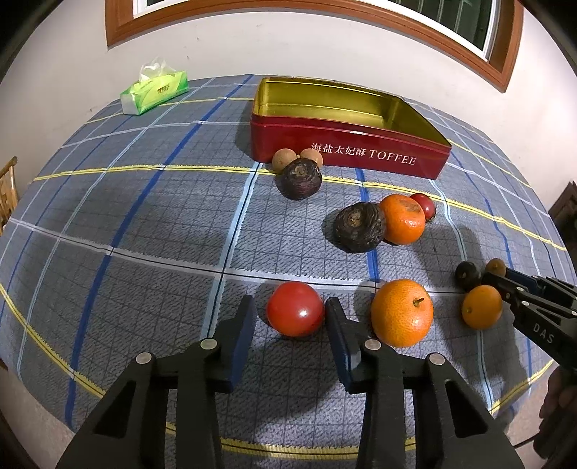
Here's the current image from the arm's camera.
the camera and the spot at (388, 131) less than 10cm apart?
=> No
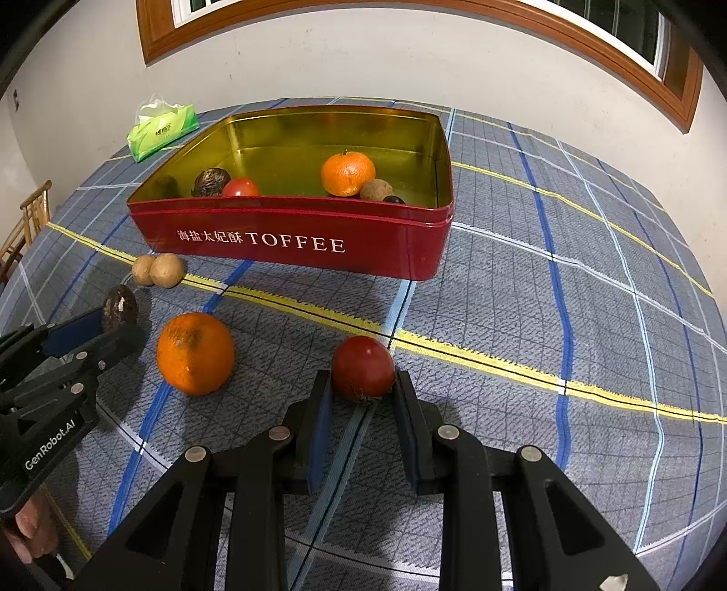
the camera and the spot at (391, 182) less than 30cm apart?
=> Yes
